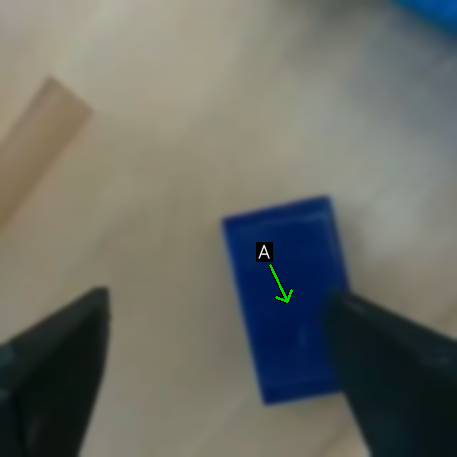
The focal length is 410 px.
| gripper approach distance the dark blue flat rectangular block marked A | 2.4 cm. |
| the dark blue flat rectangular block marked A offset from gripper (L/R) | Right by 2.5 cm. |
